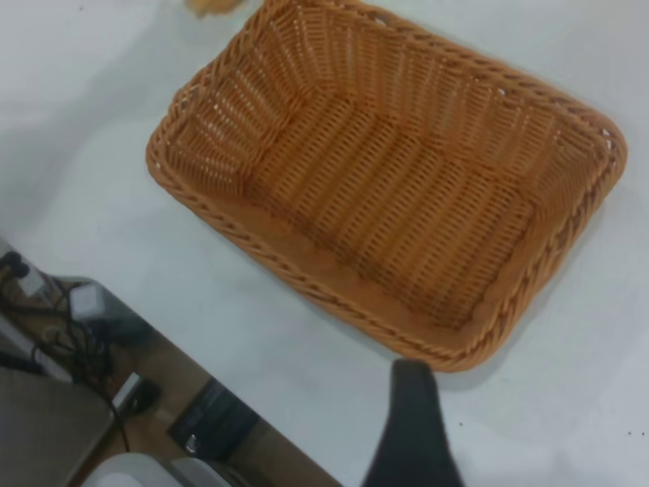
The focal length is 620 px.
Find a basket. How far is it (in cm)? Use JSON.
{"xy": [411, 180], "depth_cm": 49.0}
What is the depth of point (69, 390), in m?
1.242
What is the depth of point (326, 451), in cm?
44.6
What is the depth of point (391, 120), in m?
0.512
